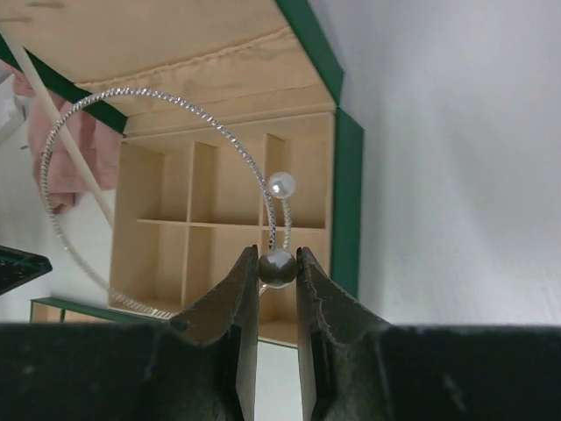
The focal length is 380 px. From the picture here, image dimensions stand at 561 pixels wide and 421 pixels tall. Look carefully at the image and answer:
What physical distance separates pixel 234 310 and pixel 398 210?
0.236 meters

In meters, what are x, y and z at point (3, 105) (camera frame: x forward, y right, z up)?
(0.581, -0.428, 0.162)

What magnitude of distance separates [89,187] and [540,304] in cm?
36.6

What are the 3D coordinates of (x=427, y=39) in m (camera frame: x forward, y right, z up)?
(0.296, 0.115, 0.135)

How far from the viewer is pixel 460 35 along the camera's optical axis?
28.4cm

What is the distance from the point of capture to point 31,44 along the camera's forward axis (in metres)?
0.285

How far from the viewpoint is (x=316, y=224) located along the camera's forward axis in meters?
0.327

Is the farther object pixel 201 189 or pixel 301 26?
pixel 201 189

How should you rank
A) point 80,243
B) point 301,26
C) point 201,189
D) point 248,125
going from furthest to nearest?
point 80,243 > point 201,189 > point 248,125 > point 301,26

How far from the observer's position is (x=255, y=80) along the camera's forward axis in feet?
0.905

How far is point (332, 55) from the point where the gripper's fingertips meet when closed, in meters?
0.164

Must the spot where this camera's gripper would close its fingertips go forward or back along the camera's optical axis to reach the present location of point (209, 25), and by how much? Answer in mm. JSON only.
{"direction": "forward", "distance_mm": 89}

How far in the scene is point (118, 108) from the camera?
0.359m

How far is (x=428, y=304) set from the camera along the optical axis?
0.915 ft

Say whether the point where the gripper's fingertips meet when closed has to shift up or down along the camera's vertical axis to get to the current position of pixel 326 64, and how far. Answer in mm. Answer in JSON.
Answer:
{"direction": "up", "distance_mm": 112}

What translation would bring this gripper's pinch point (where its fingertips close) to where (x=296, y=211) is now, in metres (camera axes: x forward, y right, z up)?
(0.189, 0.015, 0.016)

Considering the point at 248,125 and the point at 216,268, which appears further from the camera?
the point at 216,268

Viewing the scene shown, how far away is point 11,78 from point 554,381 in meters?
0.773

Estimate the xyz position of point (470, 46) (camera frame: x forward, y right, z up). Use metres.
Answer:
(0.280, 0.141, 0.122)

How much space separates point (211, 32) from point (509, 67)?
20.8 centimetres

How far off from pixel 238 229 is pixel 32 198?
372 mm

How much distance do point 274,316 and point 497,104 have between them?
0.236 m

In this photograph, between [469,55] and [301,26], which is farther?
[469,55]

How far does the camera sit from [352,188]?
290 mm

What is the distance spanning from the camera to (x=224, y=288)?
99mm

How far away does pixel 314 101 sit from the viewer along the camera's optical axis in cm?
27.1

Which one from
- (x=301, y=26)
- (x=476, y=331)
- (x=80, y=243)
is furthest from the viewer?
(x=80, y=243)
